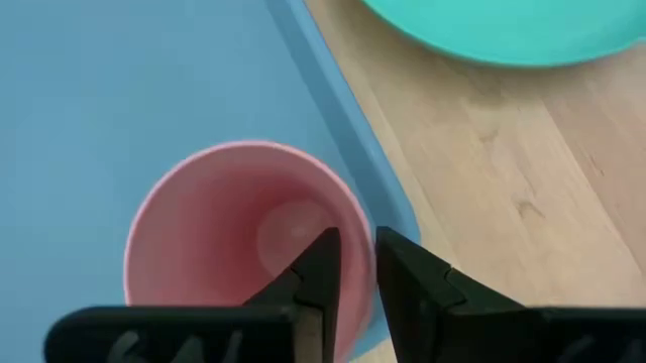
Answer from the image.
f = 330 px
Q1. Question for the scene: gripper goes 10 centimeters ahead in its facing direction — is the cup at (233, 232) still beyond it? Format: JSON
A1. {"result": false}

Q2. Should the end effector go left or right so it's aligned with the cup at (233, 232)? Format: JSON
A2. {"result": "left"}

